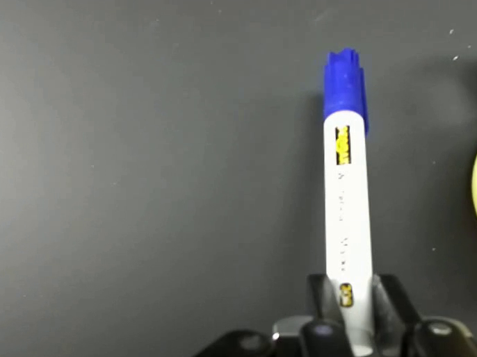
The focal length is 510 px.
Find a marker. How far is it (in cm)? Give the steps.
Location: (345, 115)
Opposite edges: (325, 203), (368, 202)
Span in the image = √((368 − 325)² + (203 − 202)²) = 43 px
True span ≈ 1.5 cm
Depth = focal length × true span / span in the image = 510 × 1.5 / 43 = 17.8 cm
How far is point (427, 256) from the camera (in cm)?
26.0
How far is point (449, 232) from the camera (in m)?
0.259
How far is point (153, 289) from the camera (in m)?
0.261
